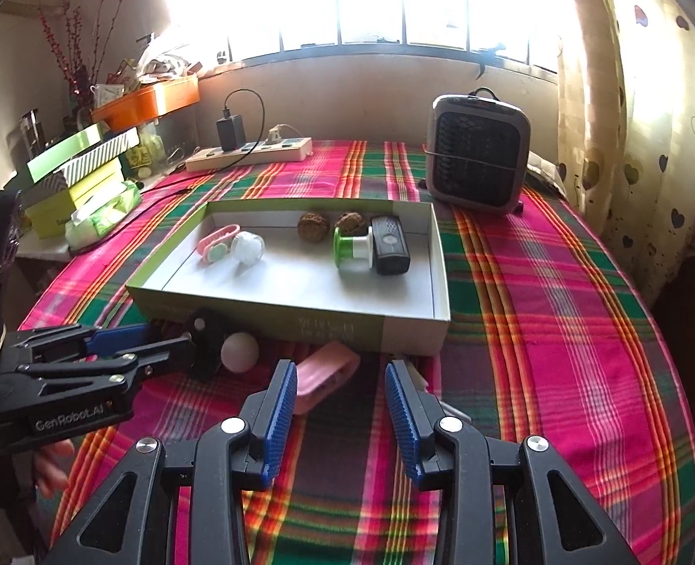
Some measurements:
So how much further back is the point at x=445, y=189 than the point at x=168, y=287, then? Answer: 8.0 cm.
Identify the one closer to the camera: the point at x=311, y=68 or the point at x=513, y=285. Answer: The point at x=513, y=285.
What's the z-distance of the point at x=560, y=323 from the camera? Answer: 19.0 cm.
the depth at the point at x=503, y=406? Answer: 14.8 cm.
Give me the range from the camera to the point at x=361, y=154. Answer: 49.2 cm.
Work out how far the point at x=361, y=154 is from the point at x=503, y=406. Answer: 46.2 cm.
